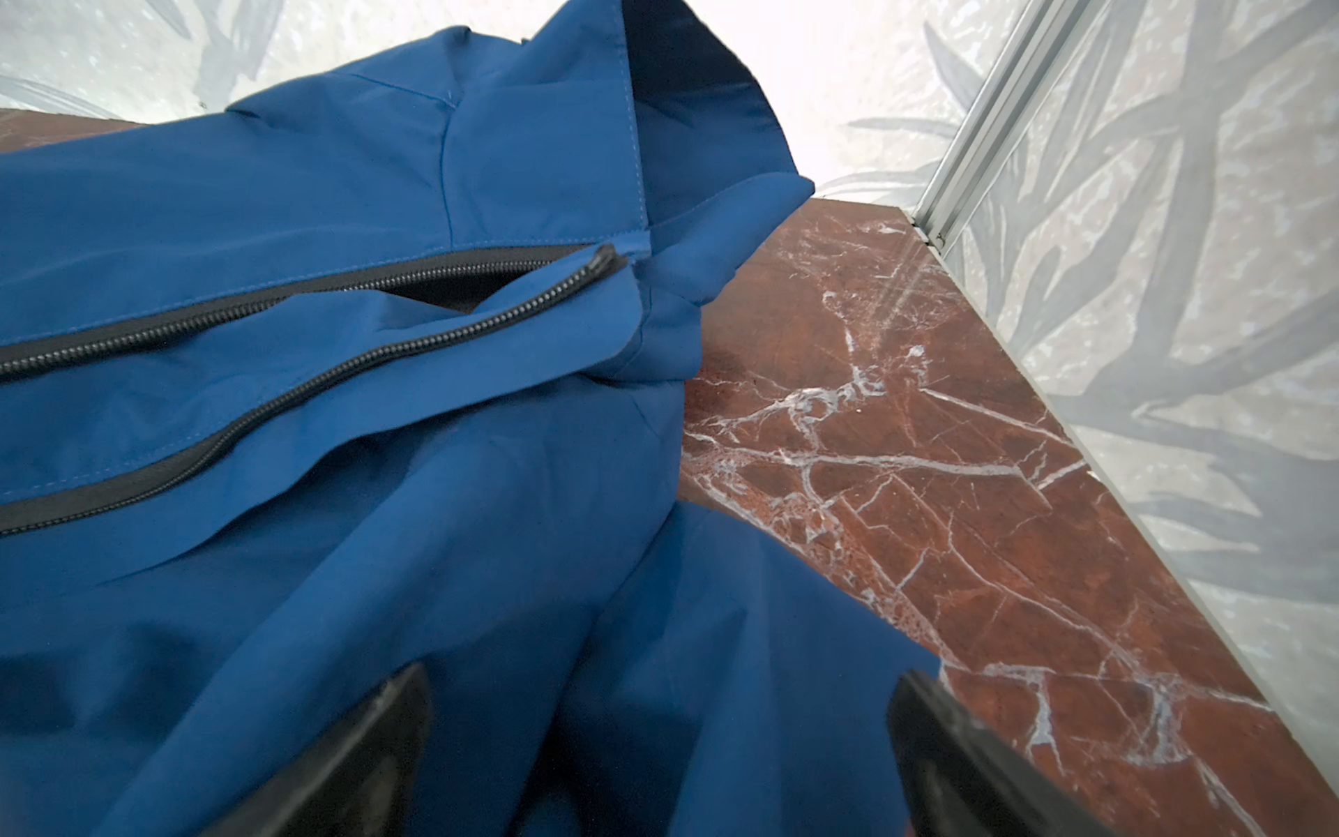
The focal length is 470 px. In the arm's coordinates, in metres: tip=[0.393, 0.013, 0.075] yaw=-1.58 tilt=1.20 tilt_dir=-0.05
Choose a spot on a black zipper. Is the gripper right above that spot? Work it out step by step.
Black zipper: at (100, 498)
Spot straight below the gripper: (620, 754)
Offset right in the picture ≈ -0.152 m
Offset up in the picture ≈ 0.050 m
Picture right, in the arm's axes = (cos(yaw), sin(yaw)) = (cos(-1.58), sin(-1.58)) = (-0.009, -1.000)
Picture up, in the arm's axes = (-sin(yaw), cos(yaw)) = (1.000, -0.009)
Move = offset right × picture right + offset up × picture up = -0.152 × (-0.009, -1.000) + 0.050 × (1.000, -0.009) = (0.051, 0.152) m
Goal = tip + move = (0.393, 0.013) + (0.051, 0.152) = (0.444, 0.165) m
Length of the move = √(0.051² + 0.152²) = 0.160 m
Lined up (within 0.02 m)? 0.160 ≥ 0.02, so no
